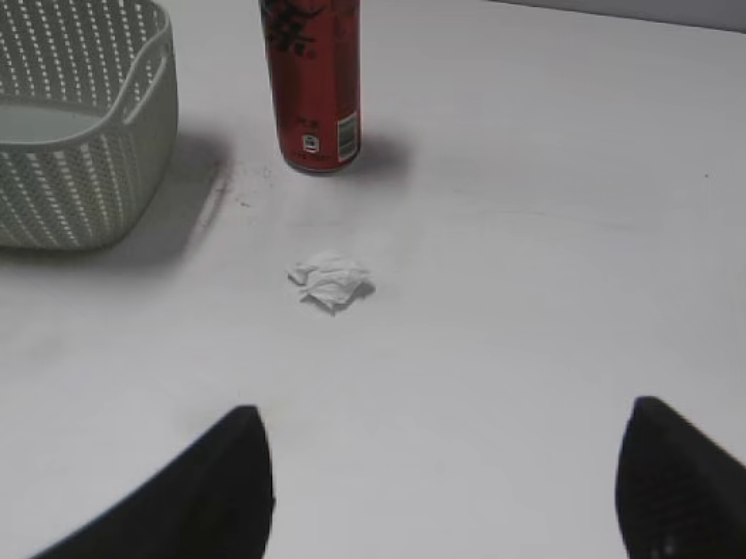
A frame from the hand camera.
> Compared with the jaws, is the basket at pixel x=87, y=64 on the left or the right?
Left, judging by the image.
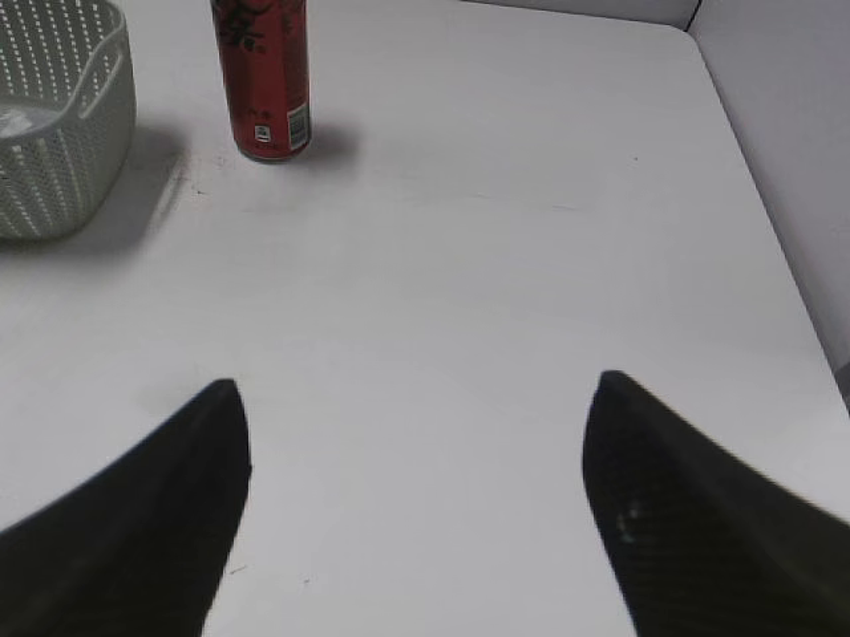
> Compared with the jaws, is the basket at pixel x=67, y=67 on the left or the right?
Left, judging by the image.
